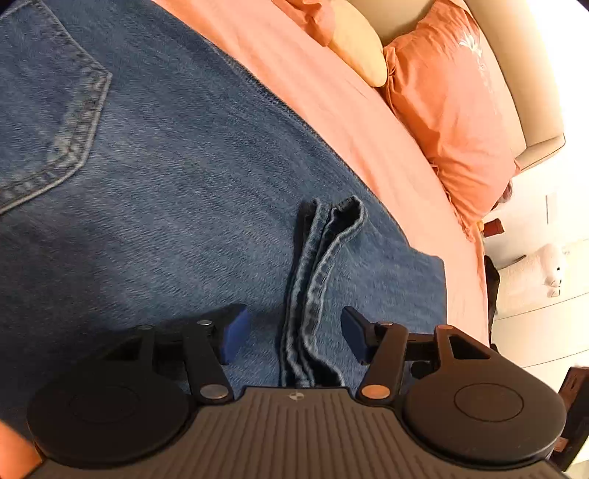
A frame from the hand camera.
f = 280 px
Would you say point (150, 48) sits under 10 cm away from the camera? True or false? Answer: False
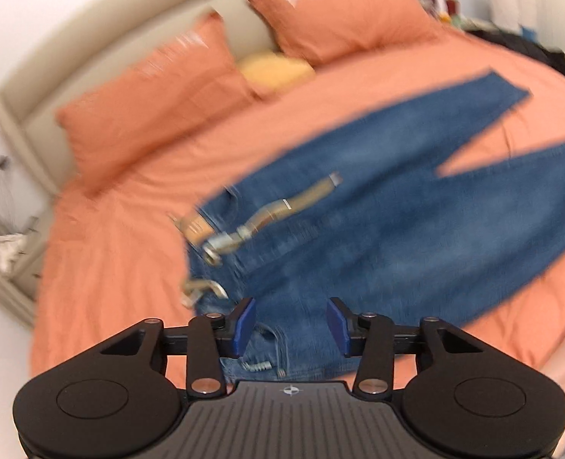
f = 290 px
Would you say point (354, 319) sits under 30 cm away from the camera? True or false? Answer: True
